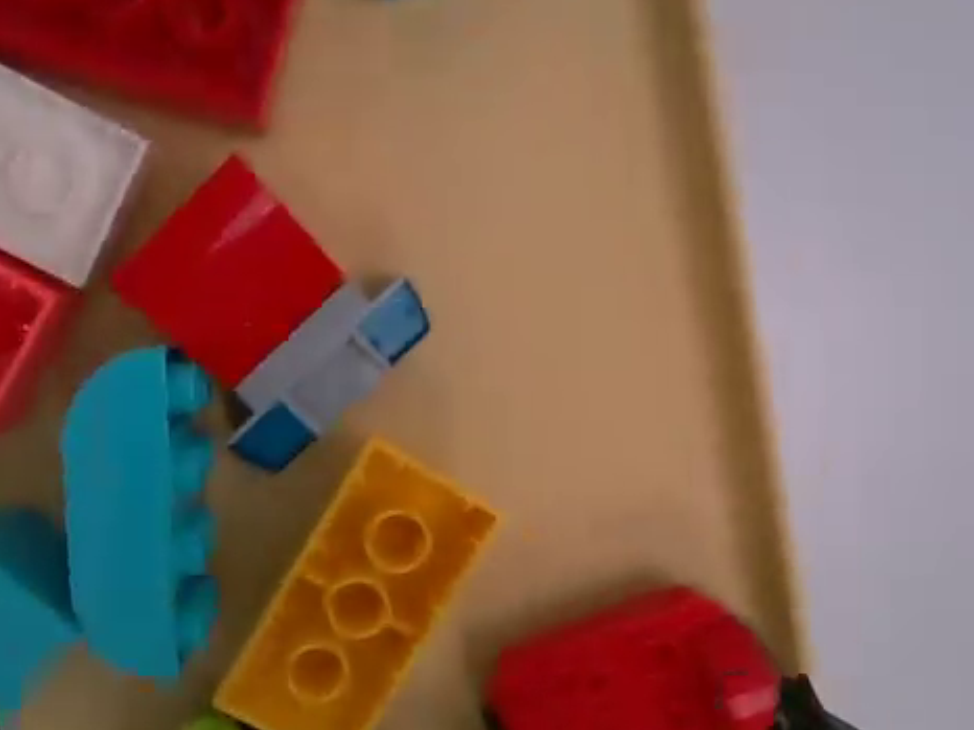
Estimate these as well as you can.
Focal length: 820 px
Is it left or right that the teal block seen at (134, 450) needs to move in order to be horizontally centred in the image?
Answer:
Right.
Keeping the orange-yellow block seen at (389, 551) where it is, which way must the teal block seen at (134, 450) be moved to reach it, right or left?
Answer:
Right.
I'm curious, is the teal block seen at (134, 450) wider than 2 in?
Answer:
No.
